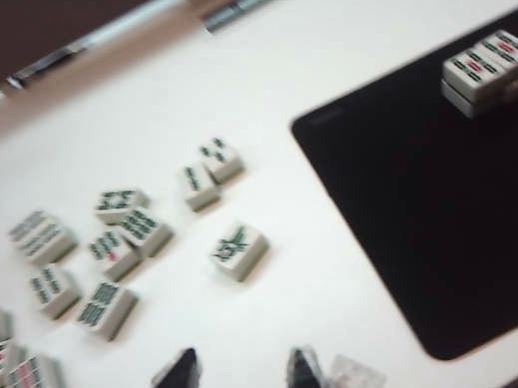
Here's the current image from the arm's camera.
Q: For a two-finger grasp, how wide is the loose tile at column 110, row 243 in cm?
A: 4.6
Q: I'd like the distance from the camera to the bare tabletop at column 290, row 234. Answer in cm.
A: 40.3
